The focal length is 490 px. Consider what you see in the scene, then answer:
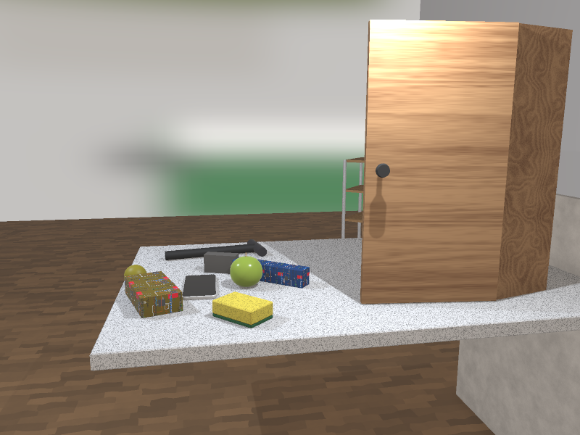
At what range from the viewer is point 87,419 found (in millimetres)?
1654

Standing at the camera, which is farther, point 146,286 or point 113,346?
point 146,286

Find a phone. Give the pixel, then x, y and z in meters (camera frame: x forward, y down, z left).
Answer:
[199, 287], at (1.092, 0.156, 0.201)

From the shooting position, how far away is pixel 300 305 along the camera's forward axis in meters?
1.005

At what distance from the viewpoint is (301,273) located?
1105 millimetres

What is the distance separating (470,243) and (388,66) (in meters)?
0.392

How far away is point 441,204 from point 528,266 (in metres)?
0.265

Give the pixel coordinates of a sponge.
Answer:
(242, 309)

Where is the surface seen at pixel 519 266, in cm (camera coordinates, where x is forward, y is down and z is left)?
(105.4, 10.5, -49.4)

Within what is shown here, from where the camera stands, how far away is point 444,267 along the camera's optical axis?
1007 mm

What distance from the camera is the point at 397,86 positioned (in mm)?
934

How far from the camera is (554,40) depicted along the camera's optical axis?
987 mm

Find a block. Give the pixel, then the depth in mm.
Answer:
(218,262), 1220 mm

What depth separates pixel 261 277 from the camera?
1120 millimetres

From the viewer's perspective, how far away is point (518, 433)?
145.9 centimetres

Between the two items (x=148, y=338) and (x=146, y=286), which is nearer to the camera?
(x=148, y=338)

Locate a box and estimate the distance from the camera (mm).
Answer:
(153, 294), 948 mm

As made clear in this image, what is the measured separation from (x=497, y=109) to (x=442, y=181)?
17.3 centimetres

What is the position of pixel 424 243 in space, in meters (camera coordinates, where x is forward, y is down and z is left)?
(0.995, 0.052, -0.273)

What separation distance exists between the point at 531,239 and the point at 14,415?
1.710m
